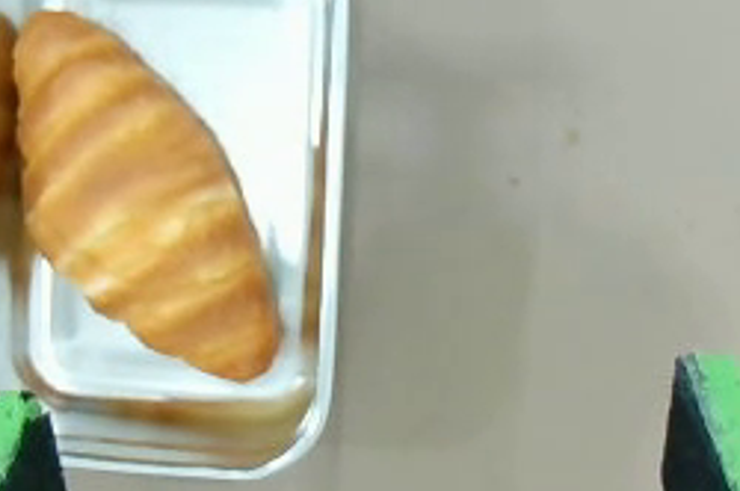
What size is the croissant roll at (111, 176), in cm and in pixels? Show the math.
Actual span: about 12.9 cm
Endpoints: (15, 80), (277, 342)
Span in the image = sqrt((277 - 15)^2 + (342 - 80)^2) = 371 px
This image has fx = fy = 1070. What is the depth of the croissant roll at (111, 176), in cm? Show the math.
Depth = focal length * actual span / span in the image = 1070 * 12.9 / 371 = 37.2 cm
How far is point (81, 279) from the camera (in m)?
0.353
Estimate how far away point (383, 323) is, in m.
0.386
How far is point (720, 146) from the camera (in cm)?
38.0
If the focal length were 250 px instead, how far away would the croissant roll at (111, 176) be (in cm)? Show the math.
Depth = focal length * actual span / span in the image = 250 * 12.9 / 371 = 8.7 cm
